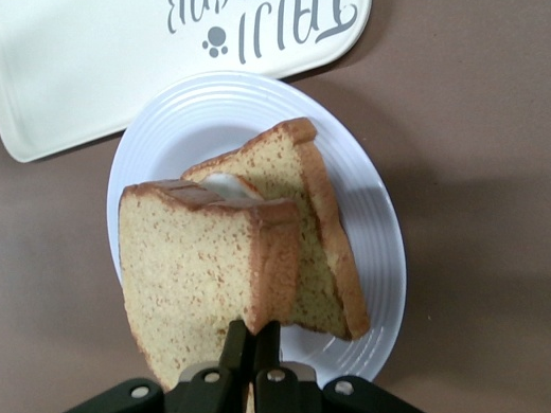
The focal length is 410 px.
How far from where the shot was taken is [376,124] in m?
0.224

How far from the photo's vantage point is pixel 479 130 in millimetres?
198

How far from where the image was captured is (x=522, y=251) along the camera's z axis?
0.200 m

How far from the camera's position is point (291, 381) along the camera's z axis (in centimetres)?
11.6

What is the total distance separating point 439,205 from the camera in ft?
0.710

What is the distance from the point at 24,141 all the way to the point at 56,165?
0.154 ft

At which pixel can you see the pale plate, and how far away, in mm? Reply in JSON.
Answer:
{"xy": [374, 246], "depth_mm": 203}

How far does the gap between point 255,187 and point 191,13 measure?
0.136m

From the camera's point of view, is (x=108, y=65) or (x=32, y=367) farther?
(x=32, y=367)

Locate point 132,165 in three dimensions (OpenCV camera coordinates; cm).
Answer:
(-9.9, -2.8, 28.4)

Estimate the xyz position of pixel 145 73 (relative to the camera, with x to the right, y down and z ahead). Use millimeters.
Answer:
(-95, -98, 299)

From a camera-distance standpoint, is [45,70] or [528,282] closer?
[528,282]

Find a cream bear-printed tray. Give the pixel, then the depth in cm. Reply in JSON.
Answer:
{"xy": [100, 33], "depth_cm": 31.5}

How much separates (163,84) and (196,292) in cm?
17.9

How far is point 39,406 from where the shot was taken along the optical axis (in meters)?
0.507

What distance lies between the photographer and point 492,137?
19.6 cm

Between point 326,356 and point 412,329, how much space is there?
5.3 centimetres

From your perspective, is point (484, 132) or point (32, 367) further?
point (32, 367)

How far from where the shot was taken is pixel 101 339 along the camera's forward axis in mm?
408
